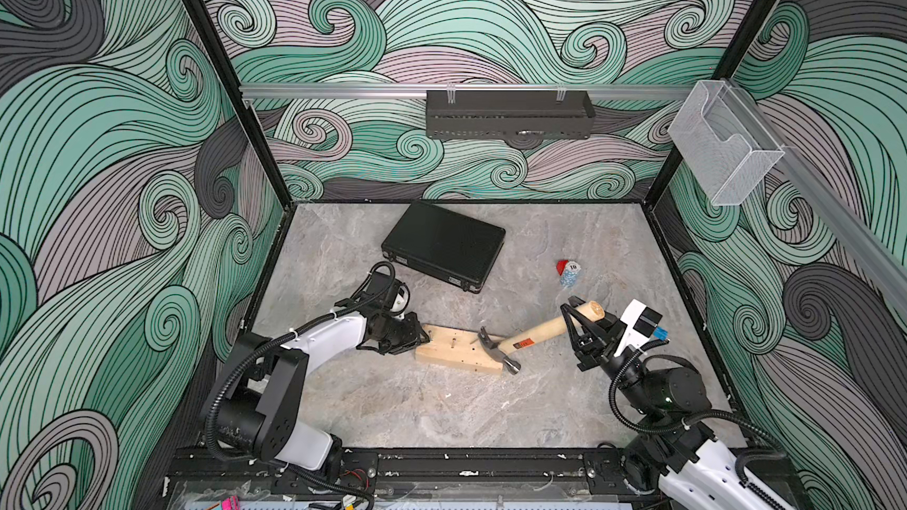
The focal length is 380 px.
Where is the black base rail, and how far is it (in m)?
(514, 472), 0.761 m
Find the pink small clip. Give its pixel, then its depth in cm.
(230, 506), 69.4 cm
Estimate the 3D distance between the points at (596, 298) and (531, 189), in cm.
41.8
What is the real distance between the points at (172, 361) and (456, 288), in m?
0.638
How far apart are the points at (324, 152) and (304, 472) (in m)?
0.832
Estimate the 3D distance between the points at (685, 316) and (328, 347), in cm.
88.7
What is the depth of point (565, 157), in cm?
115.9
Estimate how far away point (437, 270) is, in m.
1.009
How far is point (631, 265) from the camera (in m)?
1.082
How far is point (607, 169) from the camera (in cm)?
118.9
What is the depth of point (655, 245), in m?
1.125
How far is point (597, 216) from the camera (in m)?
1.198
